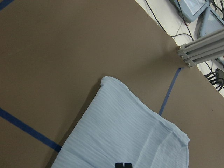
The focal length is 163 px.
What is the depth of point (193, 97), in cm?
48.6
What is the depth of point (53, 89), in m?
0.298
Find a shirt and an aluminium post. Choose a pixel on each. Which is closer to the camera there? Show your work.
Shirt: pixel (122, 133), depth: about 34.5 cm
Aluminium post: pixel (200, 49), depth: about 43.1 cm
Depths: 34.5 < 43.1
Closer to the camera: shirt
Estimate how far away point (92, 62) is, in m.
0.346
